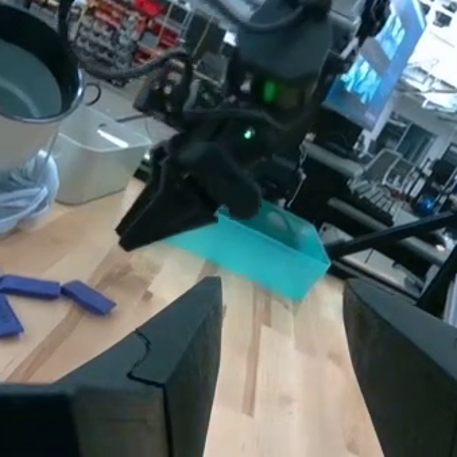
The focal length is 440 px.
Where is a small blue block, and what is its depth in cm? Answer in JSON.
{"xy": [4, 326], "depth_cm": 29.0}
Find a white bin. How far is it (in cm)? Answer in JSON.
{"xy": [109, 151], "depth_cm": 55.7}
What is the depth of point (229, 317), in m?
0.444
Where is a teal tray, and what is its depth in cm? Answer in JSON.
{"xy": [268, 247], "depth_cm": 57.0}
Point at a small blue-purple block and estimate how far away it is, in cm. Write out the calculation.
Location: (80, 293)
Opposite edges: (66, 284), (109, 310)
Size in pixels = √((109 - 66)² + (310 - 284)²) = 50 px
True size ≈ 4.2 cm
Depth = focal length × true size / size in pixels = 440 × 4.2 / 50 = 37.0 cm
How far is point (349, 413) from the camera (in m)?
0.364
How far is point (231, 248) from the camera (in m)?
0.574
